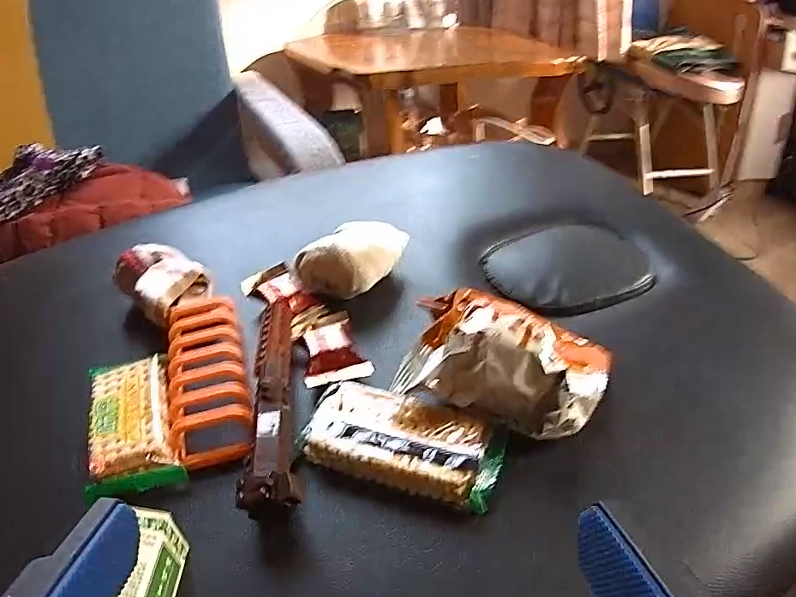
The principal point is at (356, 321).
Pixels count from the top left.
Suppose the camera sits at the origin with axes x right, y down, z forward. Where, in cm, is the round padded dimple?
16.2, -6.3, 40.6
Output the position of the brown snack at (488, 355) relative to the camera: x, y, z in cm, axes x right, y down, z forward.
6.7, 0.4, 26.3
